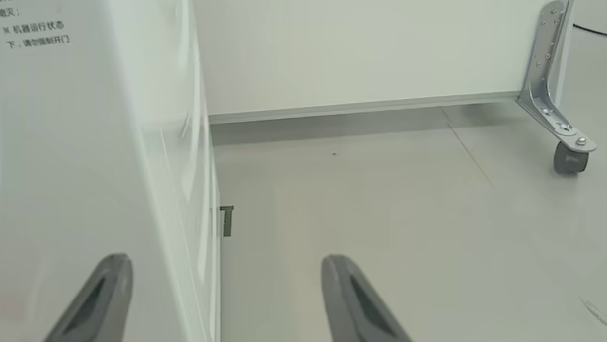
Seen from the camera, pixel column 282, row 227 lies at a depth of 29.2 inches.
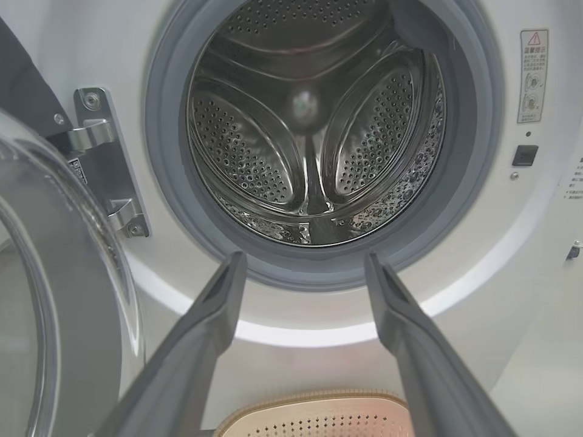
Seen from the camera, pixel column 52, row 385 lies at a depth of 6.9 inches.
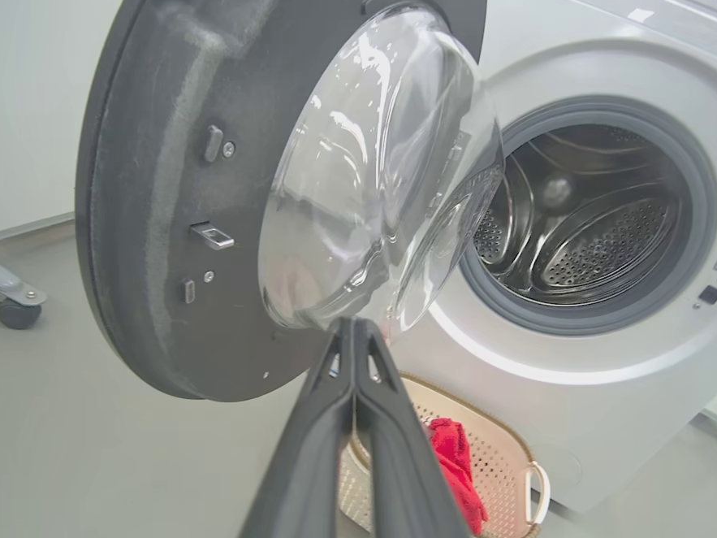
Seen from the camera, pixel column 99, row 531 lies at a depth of 17.4 inches.
